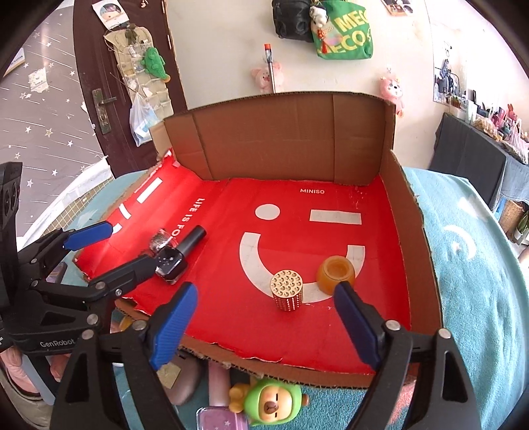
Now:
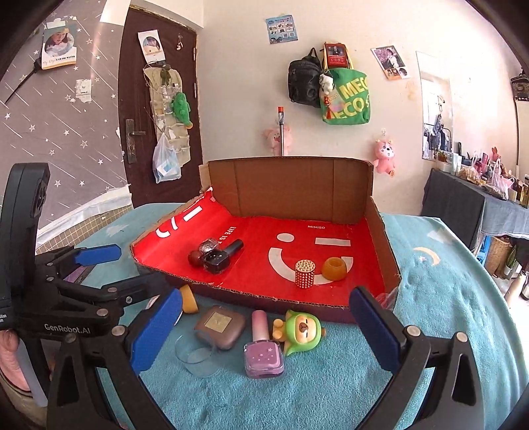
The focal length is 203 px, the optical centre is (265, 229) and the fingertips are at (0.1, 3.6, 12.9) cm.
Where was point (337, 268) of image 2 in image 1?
[340, 279]
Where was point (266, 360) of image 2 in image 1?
out of view
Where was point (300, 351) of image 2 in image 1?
[268, 424]
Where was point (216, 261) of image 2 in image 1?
[166, 268]
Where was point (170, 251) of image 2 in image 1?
[122, 250]
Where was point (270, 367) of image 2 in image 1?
out of view
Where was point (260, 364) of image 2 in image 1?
out of view
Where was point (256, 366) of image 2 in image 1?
out of view
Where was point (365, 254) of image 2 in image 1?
[383, 241]
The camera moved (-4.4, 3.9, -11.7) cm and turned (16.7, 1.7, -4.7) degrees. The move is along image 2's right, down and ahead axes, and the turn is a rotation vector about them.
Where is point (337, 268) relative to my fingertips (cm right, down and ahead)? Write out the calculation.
Same point in image 1: (340, 279)
Lens distortion: small
Corrected for the turn = (340, 279) rotated by (-16.7, -1.7, 4.7) degrees = (335, 355)
Disparity in y = 355 - 268 = 87 px
Pixels from centre = 355 - 229 = 126 px
Depth = (focal length * move down - pixels from centre * move ahead) / disparity = (203 * 3.9 - 126 * (-11.7)) / 87 = (791.7 - (-1474.2)) / 87 = 2265.9 / 87 = 26.0 cm
Right of the camera ~ 9.9 cm
Down from the camera ~ 5.2 cm
From the fingertips = (right, down, depth) - fingertips = (9.9, 5.2, 26.0) - (0.1, 3.6, 12.9) = (9.8, 1.6, 13.1) cm
Between the fingers? no
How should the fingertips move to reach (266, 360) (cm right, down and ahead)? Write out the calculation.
Same point in image 1: out of view, so can't triangulate
Depth by eye ~ 15.4 cm
Right of the camera ~ 0.1 cm
Down from the camera ~ 11.6 cm
From the fingertips = (right, down, depth) - fingertips = (0.1, 11.6, 15.4) - (0.1, 3.6, 12.9) = (0.0, 8.0, 2.5) cm
Between the fingers? no
